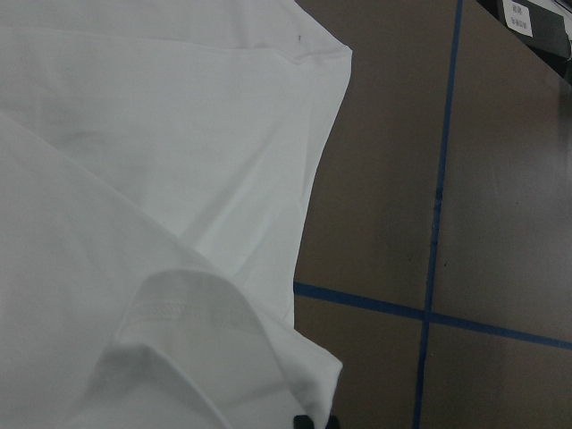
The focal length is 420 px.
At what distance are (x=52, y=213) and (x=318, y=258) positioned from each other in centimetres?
20.1

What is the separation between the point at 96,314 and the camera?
0.248 metres

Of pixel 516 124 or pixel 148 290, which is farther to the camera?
pixel 516 124

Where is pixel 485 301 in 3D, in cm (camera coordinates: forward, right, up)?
(47.9, 23.0, -9.8)

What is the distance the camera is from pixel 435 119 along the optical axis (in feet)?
1.508

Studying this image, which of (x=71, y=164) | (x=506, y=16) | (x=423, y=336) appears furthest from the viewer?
(x=506, y=16)

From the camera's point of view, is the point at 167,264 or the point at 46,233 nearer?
the point at 46,233

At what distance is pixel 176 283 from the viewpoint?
26.1 centimetres

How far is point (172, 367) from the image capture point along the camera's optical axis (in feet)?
0.738

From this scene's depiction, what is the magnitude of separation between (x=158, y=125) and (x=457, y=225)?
33.7 centimetres

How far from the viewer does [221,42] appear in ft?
1.048

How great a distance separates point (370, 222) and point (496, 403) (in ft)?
0.904

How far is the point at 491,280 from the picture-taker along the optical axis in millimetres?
489

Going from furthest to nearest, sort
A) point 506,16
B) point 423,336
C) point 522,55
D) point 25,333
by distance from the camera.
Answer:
point 506,16 → point 522,55 → point 423,336 → point 25,333

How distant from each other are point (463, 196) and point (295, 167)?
0.235m

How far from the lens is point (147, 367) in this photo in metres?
0.231

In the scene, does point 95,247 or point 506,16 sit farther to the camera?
point 506,16

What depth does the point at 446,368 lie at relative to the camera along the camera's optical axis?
1.412 feet

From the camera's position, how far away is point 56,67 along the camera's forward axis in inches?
9.99

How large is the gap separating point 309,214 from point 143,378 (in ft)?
0.596

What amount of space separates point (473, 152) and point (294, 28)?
26.8cm

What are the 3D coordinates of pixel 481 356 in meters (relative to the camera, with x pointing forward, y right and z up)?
(0.465, 0.218, -0.156)

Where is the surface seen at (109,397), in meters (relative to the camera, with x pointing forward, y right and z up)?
(0.234, -0.100, -0.102)
